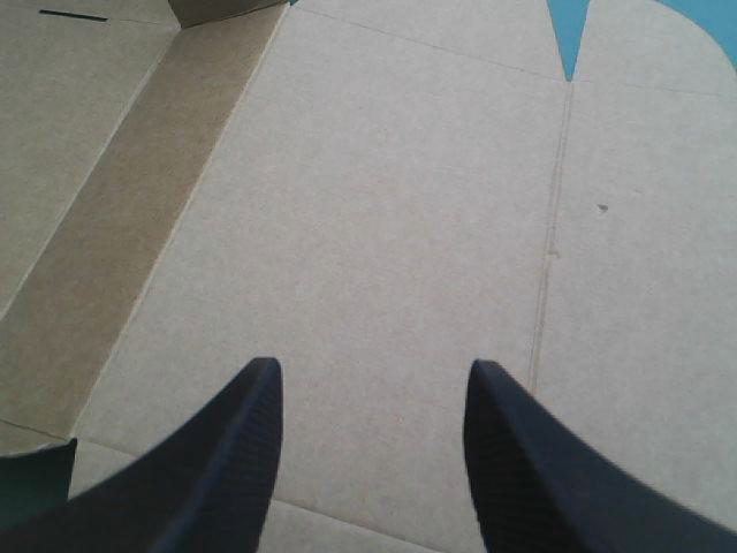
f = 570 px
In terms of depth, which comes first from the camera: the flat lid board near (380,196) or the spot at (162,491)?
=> The spot at (162,491).
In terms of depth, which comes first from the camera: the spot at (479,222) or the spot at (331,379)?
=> The spot at (331,379).
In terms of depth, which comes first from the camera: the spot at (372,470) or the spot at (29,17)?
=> The spot at (372,470).
